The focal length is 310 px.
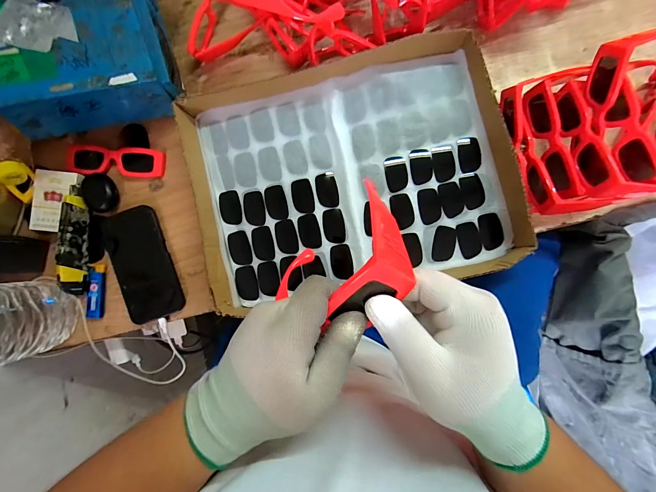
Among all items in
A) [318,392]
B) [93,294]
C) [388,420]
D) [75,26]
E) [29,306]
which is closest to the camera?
[318,392]

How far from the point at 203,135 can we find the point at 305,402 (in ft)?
1.342

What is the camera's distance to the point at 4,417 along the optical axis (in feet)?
1.573

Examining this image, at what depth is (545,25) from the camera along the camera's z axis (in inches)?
17.69

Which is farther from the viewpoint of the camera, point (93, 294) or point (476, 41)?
point (93, 294)

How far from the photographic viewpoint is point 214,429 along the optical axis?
8.04 inches

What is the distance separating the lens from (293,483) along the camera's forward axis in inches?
8.76

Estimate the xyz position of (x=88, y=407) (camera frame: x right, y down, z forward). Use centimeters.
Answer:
(-47.0, 31.8, 61.6)

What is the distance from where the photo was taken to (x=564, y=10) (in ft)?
1.474

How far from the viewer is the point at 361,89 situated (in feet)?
1.455

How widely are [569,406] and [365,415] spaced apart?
1.789 feet

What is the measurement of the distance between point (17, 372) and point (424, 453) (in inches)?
25.11

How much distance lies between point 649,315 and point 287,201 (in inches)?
30.31

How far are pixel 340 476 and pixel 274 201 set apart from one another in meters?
0.334

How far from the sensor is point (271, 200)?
0.452 metres

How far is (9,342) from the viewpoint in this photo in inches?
15.29

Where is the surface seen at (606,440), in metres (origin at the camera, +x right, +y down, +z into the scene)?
(0.444, 0.310, 0.499)

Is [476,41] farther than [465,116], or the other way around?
[465,116]

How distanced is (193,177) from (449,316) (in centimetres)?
36.3

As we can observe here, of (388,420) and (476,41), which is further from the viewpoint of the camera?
(476,41)

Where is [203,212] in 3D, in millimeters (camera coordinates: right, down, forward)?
(-166, -44, 416)

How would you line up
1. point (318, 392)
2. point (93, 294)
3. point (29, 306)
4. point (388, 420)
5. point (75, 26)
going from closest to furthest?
1. point (318, 392)
2. point (388, 420)
3. point (75, 26)
4. point (29, 306)
5. point (93, 294)

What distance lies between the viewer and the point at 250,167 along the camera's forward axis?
455 millimetres
